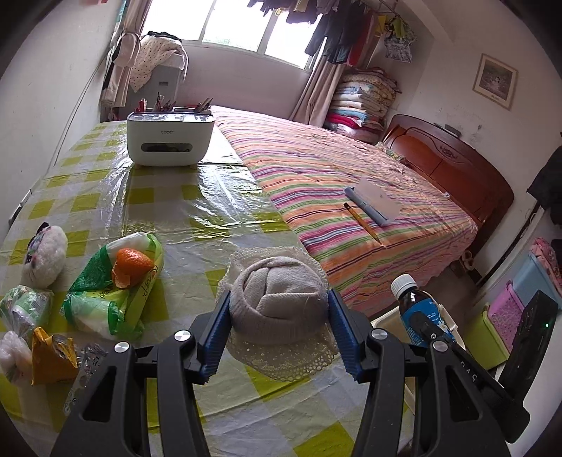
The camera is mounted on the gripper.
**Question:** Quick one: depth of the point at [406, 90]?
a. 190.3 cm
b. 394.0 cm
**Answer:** a. 190.3 cm

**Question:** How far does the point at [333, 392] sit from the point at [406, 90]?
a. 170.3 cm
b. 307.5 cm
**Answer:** b. 307.5 cm

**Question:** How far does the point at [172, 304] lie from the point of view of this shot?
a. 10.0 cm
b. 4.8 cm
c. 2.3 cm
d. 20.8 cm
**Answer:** d. 20.8 cm

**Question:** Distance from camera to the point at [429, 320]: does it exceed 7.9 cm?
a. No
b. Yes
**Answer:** b. Yes

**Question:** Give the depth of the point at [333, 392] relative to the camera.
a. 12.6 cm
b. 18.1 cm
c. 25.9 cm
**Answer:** b. 18.1 cm

